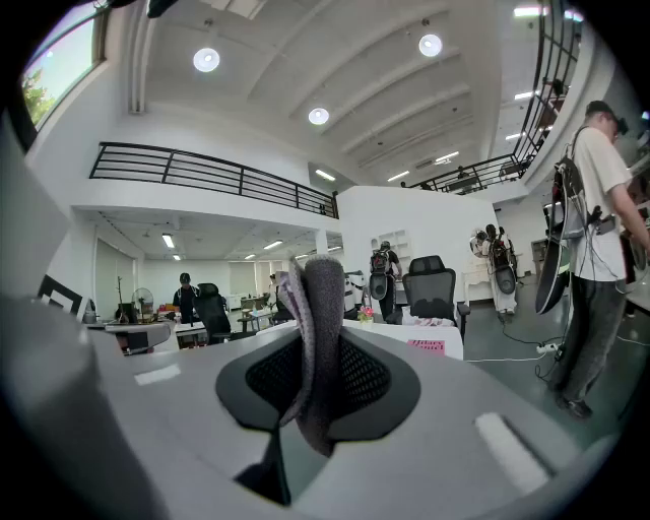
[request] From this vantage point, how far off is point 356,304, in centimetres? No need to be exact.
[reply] 360
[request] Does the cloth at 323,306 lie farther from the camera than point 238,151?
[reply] No.
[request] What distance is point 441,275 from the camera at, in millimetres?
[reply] 1232
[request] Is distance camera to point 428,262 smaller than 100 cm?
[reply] No.
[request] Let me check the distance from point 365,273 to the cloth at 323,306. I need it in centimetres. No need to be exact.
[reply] 407
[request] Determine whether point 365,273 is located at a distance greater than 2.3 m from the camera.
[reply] Yes.
